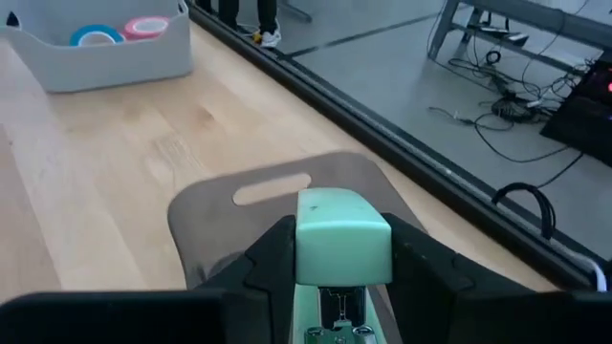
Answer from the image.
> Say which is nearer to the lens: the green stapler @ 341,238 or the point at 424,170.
Going with the green stapler @ 341,238.
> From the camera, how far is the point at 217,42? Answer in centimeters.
50.9 centimeters from the camera.
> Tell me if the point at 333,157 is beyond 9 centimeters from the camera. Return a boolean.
true
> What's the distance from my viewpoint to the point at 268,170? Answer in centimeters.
21.1 centimeters.
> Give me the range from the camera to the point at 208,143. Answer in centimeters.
The point at 208,143 sits about 33.5 centimeters away.
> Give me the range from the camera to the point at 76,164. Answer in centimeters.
The camera is 30.0 centimeters from the point at 76,164.
